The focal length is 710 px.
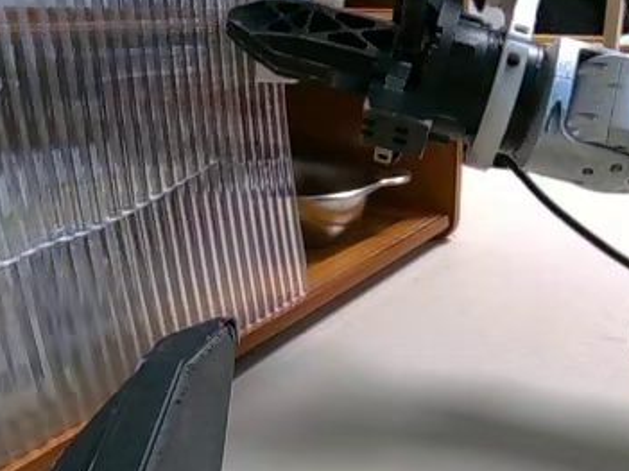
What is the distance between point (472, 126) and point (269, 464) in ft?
0.514

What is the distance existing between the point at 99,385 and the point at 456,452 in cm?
14.1

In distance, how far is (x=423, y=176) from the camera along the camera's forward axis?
54.7 cm

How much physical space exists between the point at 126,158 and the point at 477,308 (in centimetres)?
22.1

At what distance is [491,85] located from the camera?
281 millimetres

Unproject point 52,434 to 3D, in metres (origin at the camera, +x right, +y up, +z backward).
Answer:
(-0.096, -0.074, -0.265)

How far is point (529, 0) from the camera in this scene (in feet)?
0.961

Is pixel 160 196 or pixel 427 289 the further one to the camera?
pixel 427 289

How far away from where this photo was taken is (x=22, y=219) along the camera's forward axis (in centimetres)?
24.3

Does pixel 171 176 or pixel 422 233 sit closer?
pixel 171 176

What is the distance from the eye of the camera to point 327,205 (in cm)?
47.0

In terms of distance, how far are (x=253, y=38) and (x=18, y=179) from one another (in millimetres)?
109

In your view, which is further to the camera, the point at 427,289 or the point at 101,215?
the point at 427,289

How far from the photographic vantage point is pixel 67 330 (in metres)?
0.260

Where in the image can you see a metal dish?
(337, 194)

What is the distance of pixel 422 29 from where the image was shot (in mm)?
282

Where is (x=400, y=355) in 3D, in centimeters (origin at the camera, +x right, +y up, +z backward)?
(4.3, -6.0, -34.4)

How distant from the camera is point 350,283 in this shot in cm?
42.0
